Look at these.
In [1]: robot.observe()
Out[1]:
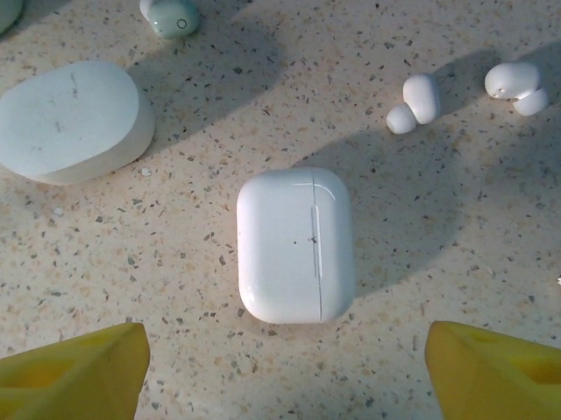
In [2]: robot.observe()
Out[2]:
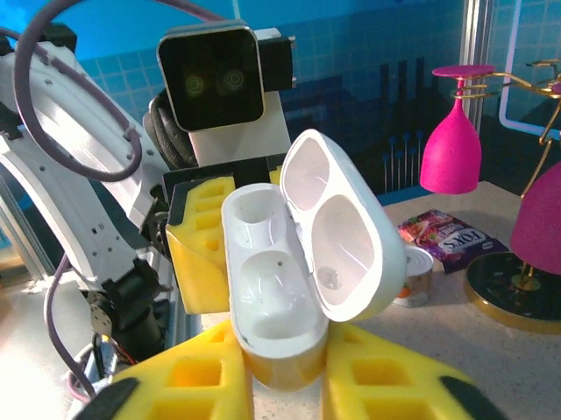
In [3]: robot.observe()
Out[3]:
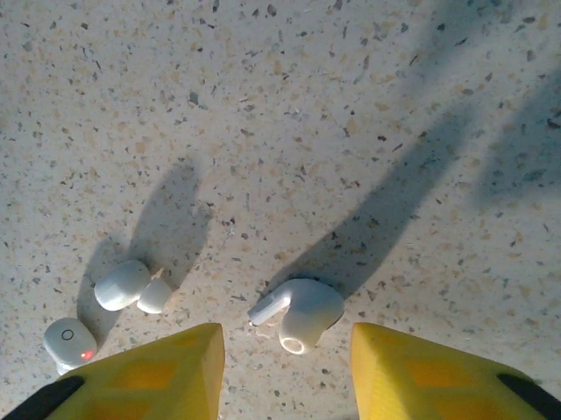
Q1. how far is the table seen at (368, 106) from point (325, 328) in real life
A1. 0.066 m

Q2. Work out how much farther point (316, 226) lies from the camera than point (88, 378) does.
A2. 0.043 m

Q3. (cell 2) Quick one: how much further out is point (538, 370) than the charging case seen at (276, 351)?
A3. 0.320 m

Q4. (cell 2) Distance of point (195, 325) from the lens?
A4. 0.544 m

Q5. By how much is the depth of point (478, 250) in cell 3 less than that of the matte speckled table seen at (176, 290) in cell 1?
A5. 0.049 m

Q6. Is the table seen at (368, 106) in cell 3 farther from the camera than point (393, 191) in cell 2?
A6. Nope

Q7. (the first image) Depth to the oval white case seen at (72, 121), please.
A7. 0.126 m

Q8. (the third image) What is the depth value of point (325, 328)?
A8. 0.102 m

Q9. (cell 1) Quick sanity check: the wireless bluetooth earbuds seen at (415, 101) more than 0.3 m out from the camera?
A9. Nope

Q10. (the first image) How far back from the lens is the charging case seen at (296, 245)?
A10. 0.124 m

